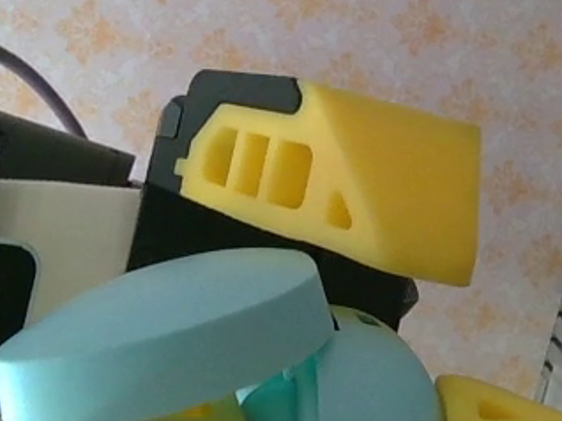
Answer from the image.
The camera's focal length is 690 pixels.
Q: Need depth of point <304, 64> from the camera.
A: 66.5cm
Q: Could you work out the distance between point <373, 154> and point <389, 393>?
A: 3.8cm
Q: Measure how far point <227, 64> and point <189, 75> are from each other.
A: 3.7cm
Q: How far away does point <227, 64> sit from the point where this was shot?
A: 66.6cm
